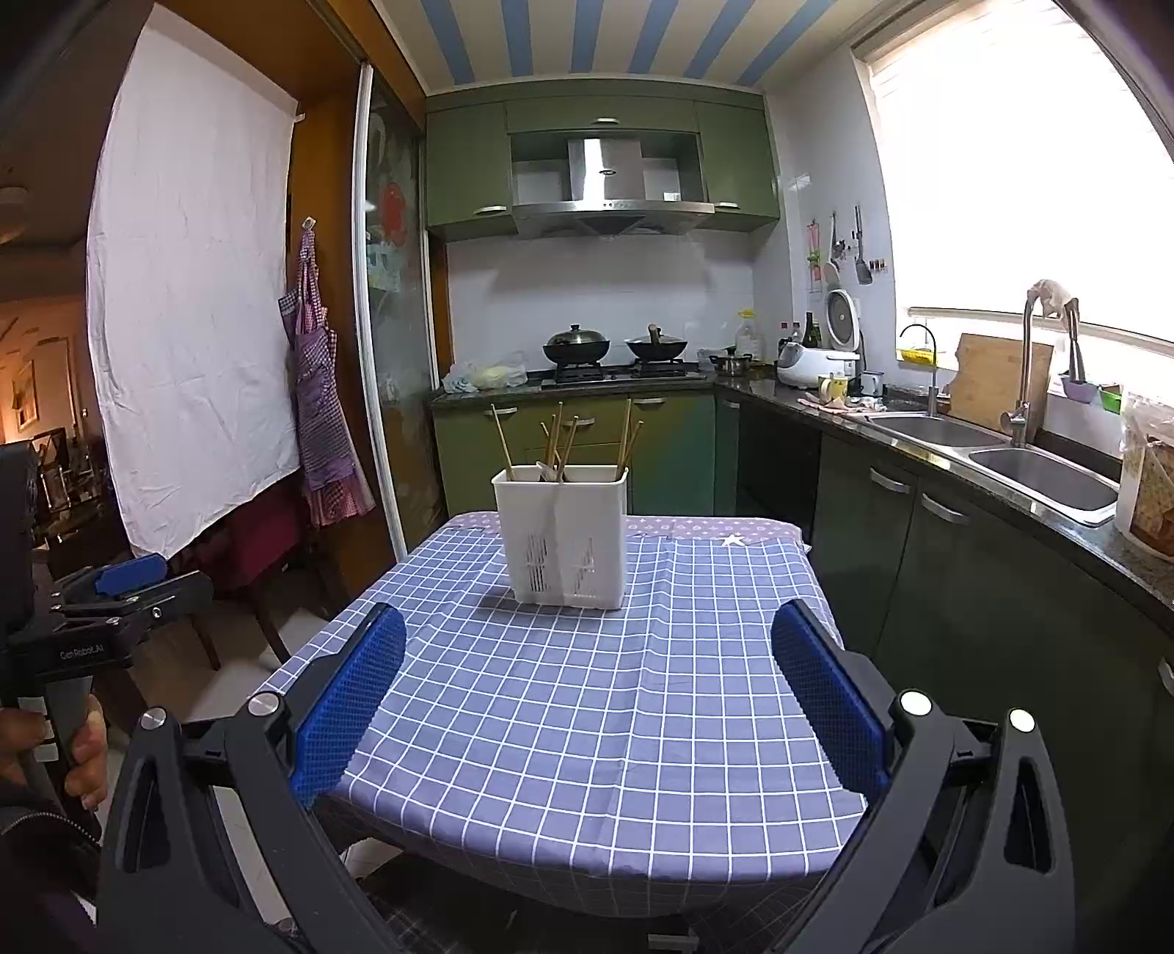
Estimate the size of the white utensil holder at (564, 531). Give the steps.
Real size ≈ 13.9 cm
Opposite edges: (502, 536), (624, 536)
Size in pixels = 624 - 502 = 122 px
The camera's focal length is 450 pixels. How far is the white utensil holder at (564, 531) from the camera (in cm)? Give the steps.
Distance = focal length · real size / size in pixels = 450 · 13.9 / 122 = 51.3 cm
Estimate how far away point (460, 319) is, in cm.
230.4
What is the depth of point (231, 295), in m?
0.914
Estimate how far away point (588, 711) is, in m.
0.363
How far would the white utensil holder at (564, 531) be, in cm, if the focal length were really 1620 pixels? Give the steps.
Distance = focal length · real size / size in pixels = 1620 · 13.9 / 122 = 184.6 cm
